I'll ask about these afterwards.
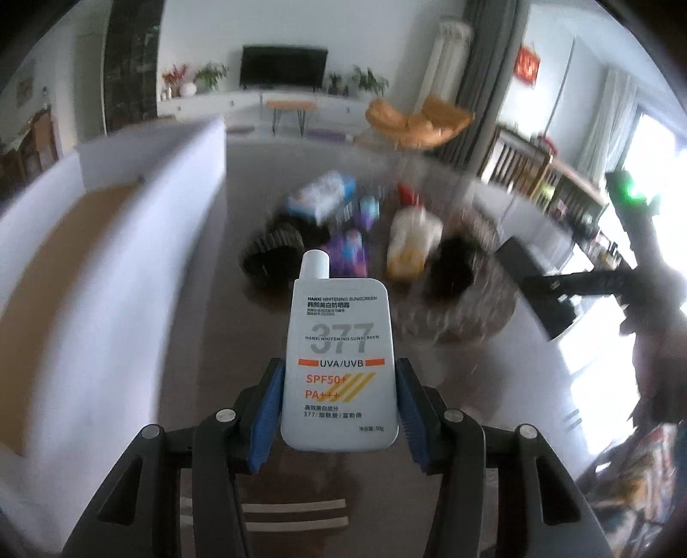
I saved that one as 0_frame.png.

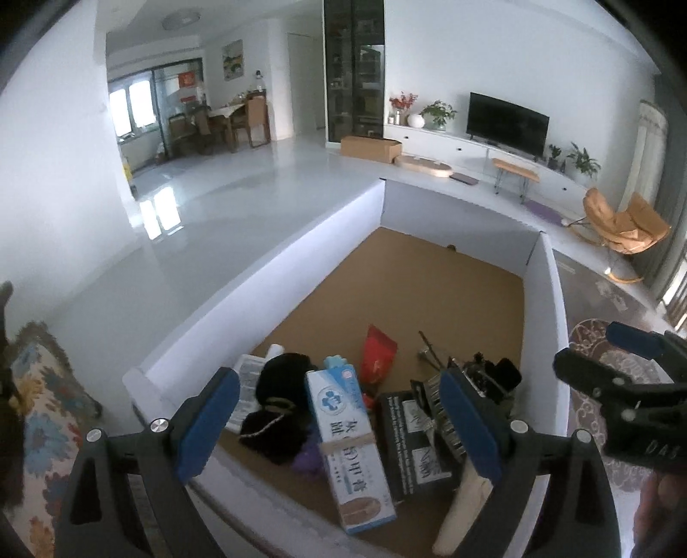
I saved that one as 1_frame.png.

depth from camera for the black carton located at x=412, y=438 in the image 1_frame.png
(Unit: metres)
0.180 m
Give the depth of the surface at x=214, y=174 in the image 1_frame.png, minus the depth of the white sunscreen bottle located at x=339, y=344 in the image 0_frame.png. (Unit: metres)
2.586 m
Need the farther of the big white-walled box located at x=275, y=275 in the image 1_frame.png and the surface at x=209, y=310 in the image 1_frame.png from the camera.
the big white-walled box located at x=275, y=275 in the image 1_frame.png
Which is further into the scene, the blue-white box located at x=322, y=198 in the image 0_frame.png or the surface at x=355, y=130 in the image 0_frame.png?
the surface at x=355, y=130 in the image 0_frame.png
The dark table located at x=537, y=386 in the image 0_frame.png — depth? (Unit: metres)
0.219 m
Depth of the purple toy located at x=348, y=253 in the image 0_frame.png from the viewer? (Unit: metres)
0.260 m
